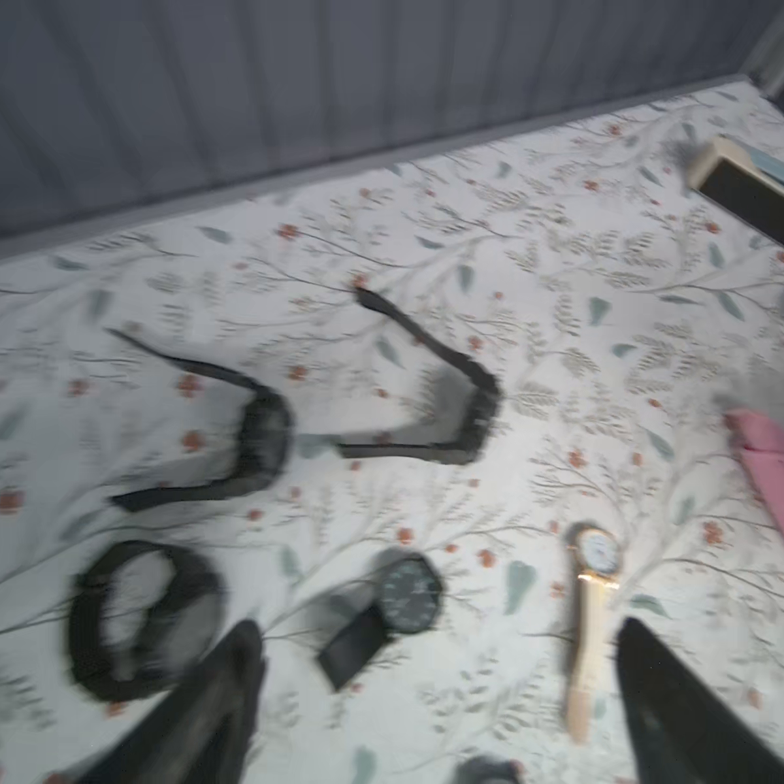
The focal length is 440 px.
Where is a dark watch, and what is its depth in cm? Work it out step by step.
Location: (402, 611)
Edge pixels: (317, 659), (438, 576)
Span in pixels = sqrt((438 - 317)^2 + (659 - 576)^2) = 147 px
Real span ≈ 8.0 cm
Distance = focal length * real span / span in pixels = 440 * 8.0 / 147 = 23.9 cm
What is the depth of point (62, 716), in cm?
23.0
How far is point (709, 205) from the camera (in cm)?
45.9
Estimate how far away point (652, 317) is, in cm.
39.0
